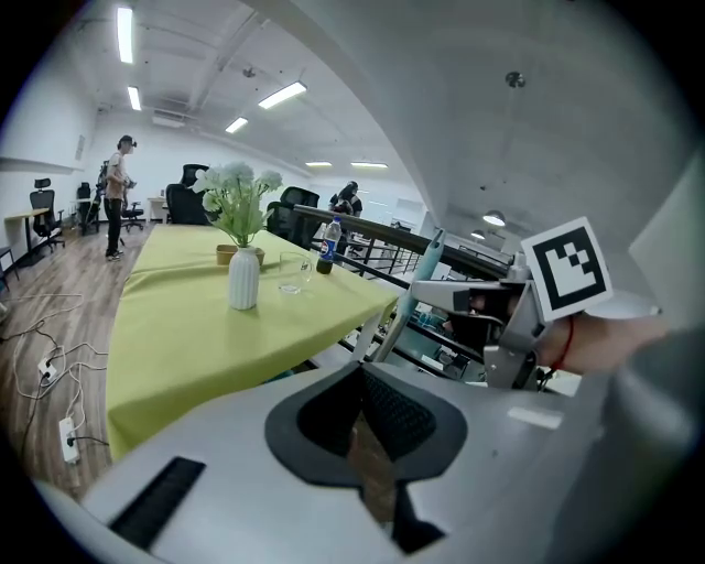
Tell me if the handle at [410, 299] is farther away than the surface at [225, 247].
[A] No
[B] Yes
A
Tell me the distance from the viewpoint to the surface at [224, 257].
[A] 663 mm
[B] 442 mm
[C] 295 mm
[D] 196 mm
B
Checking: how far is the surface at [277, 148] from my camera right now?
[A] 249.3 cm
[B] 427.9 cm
B
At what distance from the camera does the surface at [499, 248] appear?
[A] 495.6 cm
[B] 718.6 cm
A
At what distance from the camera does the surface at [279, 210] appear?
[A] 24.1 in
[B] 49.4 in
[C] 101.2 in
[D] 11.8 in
B
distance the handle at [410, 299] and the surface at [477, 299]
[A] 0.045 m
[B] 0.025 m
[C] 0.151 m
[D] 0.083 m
D
